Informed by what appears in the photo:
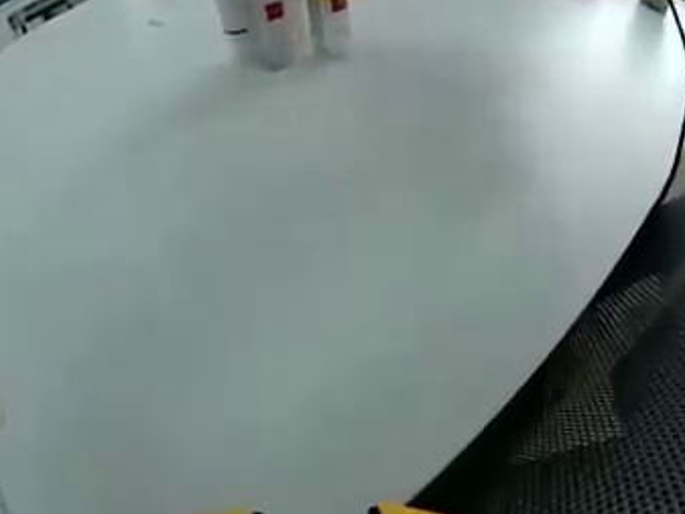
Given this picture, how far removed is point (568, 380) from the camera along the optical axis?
156mm

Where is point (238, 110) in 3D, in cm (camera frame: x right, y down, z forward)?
(-7.1, -10.5, 28.5)

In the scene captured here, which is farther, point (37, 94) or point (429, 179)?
point (37, 94)

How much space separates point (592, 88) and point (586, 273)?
0.736 ft

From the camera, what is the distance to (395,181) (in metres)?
0.226

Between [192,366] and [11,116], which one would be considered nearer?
[192,366]

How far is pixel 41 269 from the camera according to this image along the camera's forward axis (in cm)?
20.3

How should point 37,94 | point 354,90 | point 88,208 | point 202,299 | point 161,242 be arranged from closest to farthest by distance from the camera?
point 202,299
point 161,242
point 88,208
point 354,90
point 37,94

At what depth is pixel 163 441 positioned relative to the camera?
0.463ft

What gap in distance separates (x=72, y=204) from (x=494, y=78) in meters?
0.320

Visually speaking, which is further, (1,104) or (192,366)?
(1,104)

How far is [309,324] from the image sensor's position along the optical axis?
0.172m

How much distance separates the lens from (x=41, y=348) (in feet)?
0.555

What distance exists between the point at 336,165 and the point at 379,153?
2.7 centimetres

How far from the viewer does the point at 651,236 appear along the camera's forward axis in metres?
0.206

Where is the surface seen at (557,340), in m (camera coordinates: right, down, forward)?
(0.091, 0.032, 0.162)

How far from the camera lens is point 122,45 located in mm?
436

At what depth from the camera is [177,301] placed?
0.599 ft

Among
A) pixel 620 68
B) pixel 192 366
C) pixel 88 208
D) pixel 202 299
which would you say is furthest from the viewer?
pixel 620 68

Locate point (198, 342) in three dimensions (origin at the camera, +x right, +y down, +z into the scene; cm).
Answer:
(-6.0, 3.5, 16.9)

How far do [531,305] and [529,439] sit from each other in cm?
5.8

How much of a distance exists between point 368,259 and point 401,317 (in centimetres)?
3.4

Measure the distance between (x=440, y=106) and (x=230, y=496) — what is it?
26.0cm
